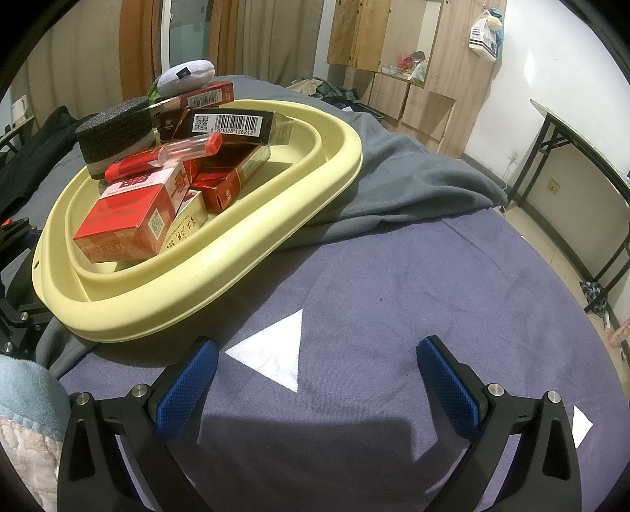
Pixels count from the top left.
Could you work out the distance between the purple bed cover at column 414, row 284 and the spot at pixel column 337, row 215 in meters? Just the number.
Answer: 0.065
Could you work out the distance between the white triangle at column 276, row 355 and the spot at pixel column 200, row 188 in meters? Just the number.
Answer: 0.100
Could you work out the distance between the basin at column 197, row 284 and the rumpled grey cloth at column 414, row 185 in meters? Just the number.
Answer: 0.168
